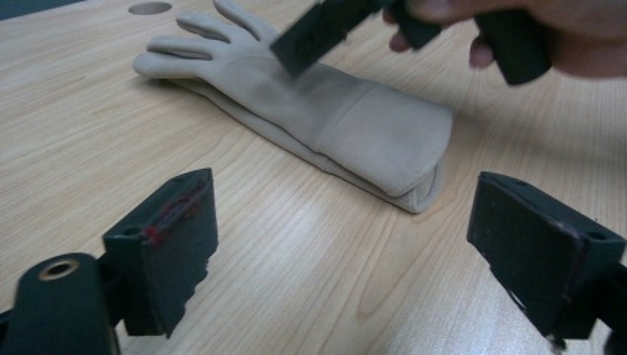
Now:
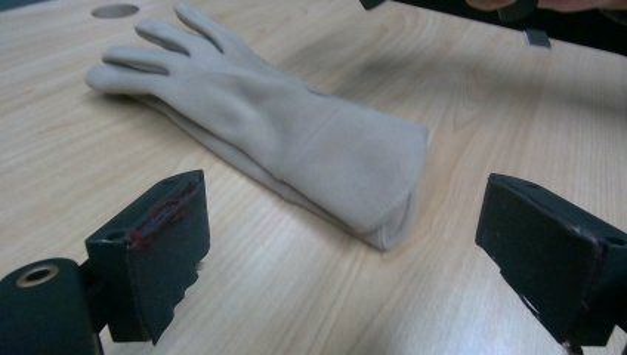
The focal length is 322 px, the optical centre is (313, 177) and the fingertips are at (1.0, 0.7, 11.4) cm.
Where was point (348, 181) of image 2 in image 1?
[380, 151]
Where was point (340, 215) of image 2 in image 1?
[374, 180]
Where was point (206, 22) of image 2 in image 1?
[243, 13]
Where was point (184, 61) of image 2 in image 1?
[225, 47]
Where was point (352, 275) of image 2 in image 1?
[386, 234]
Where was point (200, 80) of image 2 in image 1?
[241, 63]
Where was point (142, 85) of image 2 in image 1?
[188, 69]
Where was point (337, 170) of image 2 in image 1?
[370, 142]
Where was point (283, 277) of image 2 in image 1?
[323, 233]
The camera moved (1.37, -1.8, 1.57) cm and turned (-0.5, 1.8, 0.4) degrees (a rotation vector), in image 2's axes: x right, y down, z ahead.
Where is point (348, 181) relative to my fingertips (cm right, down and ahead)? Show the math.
In image 1: (380, 151)
Lens distortion: small
With the camera's turn undone = (380, 151) rotated by (0.5, -1.8, -0.4) degrees = (369, 148)
Disparity in y = 148 - 181 = -33 px
Pixels from centre = 148 - 177 = -29 px
Depth = (focal length * move down - pixels from centre * move ahead) / disparity = (322 * (-1.8) - (-29) * 1.57) / (-33) = (-579.6 - (-45.53)) / (-33) = -534.07 / (-33) = 16.2 cm
Right of the camera = (x - centre x) * depth / focal length = (348 - 313) * 16.2 / 322 = 1.8 cm
Down from the camera = (y - centre y) * depth / focal length = (181 - 177) * 16.2 / 322 = 0.2 cm
Offset = (right, down, depth) - fingertips = (1.8, 0.2, 16.2) - (1.0, 0.7, 11.4) = (0.8, -0.5, 4.8) cm
Between the fingers? no
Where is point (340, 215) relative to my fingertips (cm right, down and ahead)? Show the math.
In image 1: (374, 180)
Lens distortion: small
With the camera's turn undone = (374, 180) rotated by (0.5, -1.8, -0.4) degrees = (364, 177)
Disparity in y = 177 - 215 = -38 px
Pixels from centre = 177 - 177 = 0 px
Depth = (focal length * move down - pixels from centre * move ahead) / disparity = (322 * (-1.8) - 0 * 1.57) / (-38) = (-579.6 - 0) / (-38) = -579.6 / (-38) = 15.3 cm
Right of the camera = (x - centre x) * depth / focal length = (340 - 313) * 15.3 / 322 = 1.3 cm
Down from the camera = (y - centre y) * depth / focal length = (215 - 177) * 15.3 / 322 = 1.8 cm
Offset = (right, down, depth) - fingertips = (1.3, 1.8, 15.3) - (1.0, 0.7, 11.4) = (0.3, 1.1, 3.9) cm
Between the fingers? no
